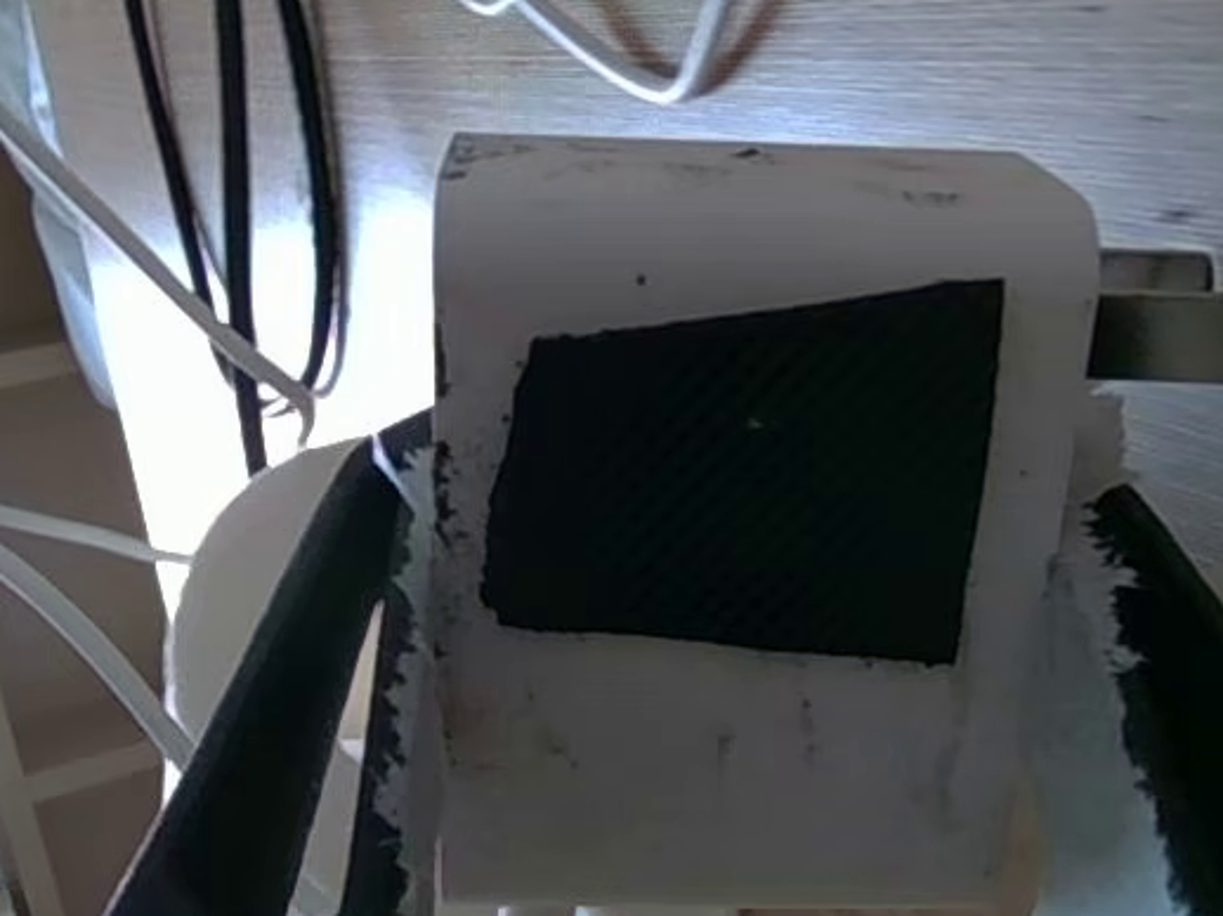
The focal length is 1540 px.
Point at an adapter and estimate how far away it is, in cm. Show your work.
Position in the image: (742, 515)
Edge pixels: (754, 905), (769, 145)
Span in the image = √((769 − 754)² + (905 − 145)²) = 760 px
True span ≈ 6.0 cm
Depth = focal length × true span / span in the image = 1540 × 6.0 / 760 = 12.2 cm
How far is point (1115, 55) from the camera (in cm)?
13.9
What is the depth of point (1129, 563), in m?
0.111
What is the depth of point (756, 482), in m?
0.111
